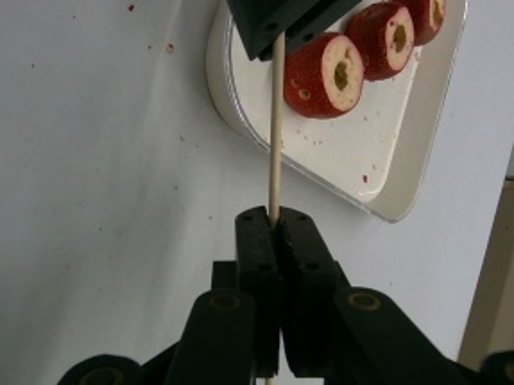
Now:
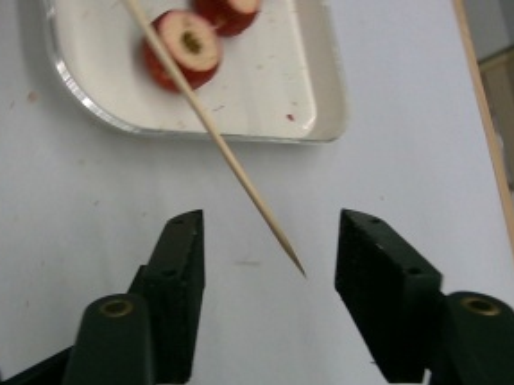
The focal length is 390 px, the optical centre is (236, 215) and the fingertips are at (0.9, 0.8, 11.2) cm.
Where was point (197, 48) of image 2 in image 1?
[343, 83]
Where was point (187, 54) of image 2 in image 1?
[334, 86]
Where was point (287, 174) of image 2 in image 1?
[336, 230]
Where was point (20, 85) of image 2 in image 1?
[170, 30]
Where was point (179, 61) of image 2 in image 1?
[326, 90]
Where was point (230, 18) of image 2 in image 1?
[374, 64]
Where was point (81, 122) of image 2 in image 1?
[202, 97]
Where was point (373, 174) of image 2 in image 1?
[395, 259]
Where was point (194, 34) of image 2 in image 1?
[347, 68]
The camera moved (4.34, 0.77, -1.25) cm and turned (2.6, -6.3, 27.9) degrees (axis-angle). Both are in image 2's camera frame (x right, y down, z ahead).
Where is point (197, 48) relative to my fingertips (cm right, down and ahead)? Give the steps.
Match in image 1: (343, 83)
Lens distortion: small
Without the rotation = (343, 83) rotated by (-2.6, 6.3, -27.9) degrees = (315, 53)
Shift in x = 315 - 197 = 118 px
Pixels from centre = 315 - 236 = 79 px
Depth = (focal length * move right - pixels from centre * move ahead) / shift = (390 * 4.34 - 79 * (-1.25)) / 118 = (1692.6 - (-98.75)) / 118 = 1791.35 / 118 = 15.2 cm
Right of the camera = (x - centre x) * depth / focal length = (197 - 236) * 15.2 / 390 = -1.5 cm
Down from the camera = (y - centre y) * depth / focal length = (48 - 215) * 15.2 / 390 = -6.5 cm
From the fingertips = (right, down, depth) - fingertips = (-1.5, -6.5, 15.2) - (0.9, 0.8, 11.2) = (-2.4, -7.3, 4.0) cm
Would closing now pinch that exact spot? no
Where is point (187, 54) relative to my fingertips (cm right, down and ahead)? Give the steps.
Match in image 1: (334, 86)
Lens distortion: small
Without the rotation = (334, 86) rotated by (-2.6, 6.3, -27.9) degrees = (308, 61)
Shift in x = 308 - 187 = 121 px
Pixels from centre = 308 - 236 = 72 px
Depth = (focal length * move right - pixels from centre * move ahead) / shift = (390 * 4.34 - 72 * (-1.25)) / 121 = (1692.6 - (-90)) / 121 = 1782.6 / 121 = 14.7 cm
Right of the camera = (x - centre x) * depth / focal length = (187 - 236) * 14.7 / 390 = -1.8 cm
Down from the camera = (y - centre y) * depth / focal length = (54 - 215) * 14.7 / 390 = -6.1 cm
From the fingertips = (right, down, depth) - fingertips = (-1.8, -6.1, 14.7) - (0.9, 0.8, 11.2) = (-2.7, -6.9, 3.5) cm
Would closing now pinch that exact spot? no
